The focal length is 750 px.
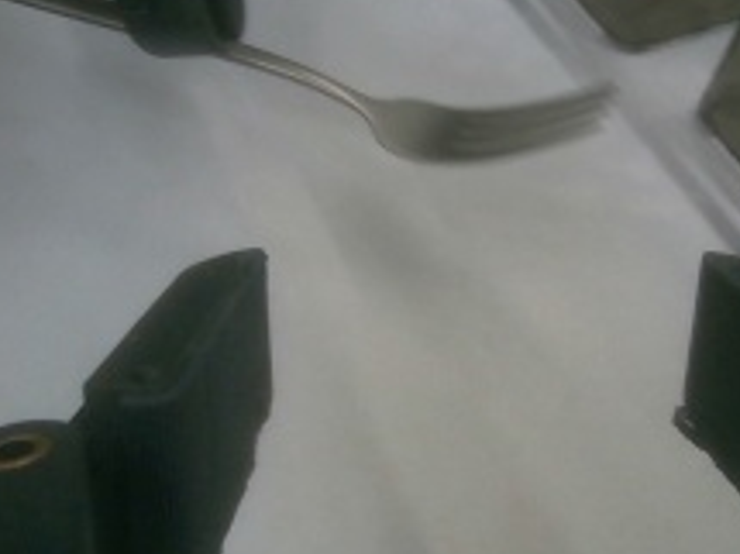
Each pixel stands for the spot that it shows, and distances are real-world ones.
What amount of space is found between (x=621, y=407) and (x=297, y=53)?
6.46 inches

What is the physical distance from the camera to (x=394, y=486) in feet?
0.61

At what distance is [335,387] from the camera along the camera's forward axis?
7.83 inches

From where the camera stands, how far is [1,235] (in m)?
0.22

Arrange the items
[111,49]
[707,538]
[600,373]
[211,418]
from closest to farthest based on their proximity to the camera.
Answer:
[211,418]
[707,538]
[600,373]
[111,49]

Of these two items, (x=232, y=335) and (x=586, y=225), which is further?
(x=586, y=225)

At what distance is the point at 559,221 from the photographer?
0.23 meters

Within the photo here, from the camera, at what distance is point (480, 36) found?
10.91 inches

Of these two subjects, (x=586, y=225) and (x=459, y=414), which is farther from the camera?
(x=586, y=225)

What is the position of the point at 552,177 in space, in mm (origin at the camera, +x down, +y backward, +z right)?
(-33, -240, 60)

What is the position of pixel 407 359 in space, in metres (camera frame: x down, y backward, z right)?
(0.022, -0.203, 0.011)

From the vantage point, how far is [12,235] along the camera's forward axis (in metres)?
0.22

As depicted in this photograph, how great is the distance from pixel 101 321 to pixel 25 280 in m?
0.03

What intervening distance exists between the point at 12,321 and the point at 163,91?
9.3cm

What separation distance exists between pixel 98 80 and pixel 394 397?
0.15 m

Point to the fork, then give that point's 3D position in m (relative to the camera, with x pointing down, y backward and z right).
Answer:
[442, 115], at (-0.042, -0.194, 0.019)

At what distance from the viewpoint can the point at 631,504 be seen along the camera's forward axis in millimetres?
183

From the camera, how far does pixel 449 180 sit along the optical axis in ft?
0.78
